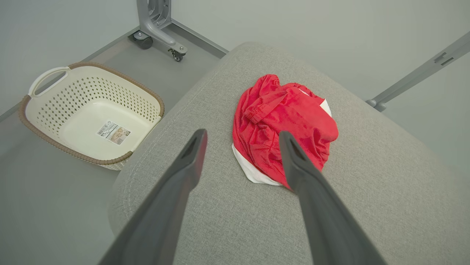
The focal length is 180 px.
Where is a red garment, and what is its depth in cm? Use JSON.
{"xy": [278, 108], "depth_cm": 27.5}
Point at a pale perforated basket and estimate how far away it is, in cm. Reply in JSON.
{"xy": [95, 113], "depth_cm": 57.9}
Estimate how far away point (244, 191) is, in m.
0.251
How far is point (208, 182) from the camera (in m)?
0.247
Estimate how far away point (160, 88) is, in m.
0.707
